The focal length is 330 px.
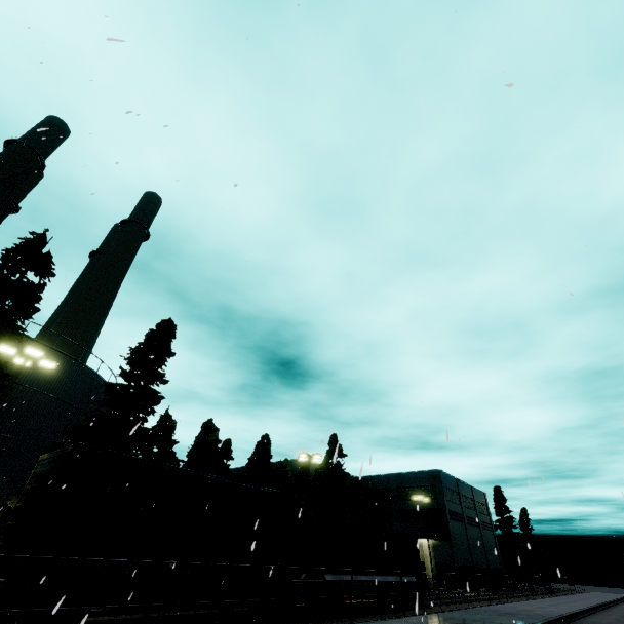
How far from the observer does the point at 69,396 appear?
24.3m

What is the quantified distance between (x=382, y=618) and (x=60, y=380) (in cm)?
2583

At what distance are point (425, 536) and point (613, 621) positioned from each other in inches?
1136

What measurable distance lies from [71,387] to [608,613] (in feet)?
166

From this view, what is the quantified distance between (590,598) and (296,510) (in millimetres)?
53235

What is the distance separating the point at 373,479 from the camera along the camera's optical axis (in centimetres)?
6037

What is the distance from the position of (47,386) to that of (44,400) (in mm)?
974

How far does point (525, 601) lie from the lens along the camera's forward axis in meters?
32.7

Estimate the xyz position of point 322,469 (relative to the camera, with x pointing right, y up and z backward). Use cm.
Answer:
(120, -1805, -3734)

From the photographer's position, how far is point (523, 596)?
3820cm

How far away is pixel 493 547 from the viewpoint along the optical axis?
203 ft

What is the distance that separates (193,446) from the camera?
43154 mm

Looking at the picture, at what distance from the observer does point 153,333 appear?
2570cm

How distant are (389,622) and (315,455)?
13.8 meters

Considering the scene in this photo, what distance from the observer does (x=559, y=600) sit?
36589 millimetres

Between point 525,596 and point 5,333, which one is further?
point 525,596

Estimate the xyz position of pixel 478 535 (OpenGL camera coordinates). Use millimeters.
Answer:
(29499, -39733, -58250)

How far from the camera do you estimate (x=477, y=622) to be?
18.2 meters

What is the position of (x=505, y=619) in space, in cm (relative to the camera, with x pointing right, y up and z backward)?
(1176, -1877, -2002)
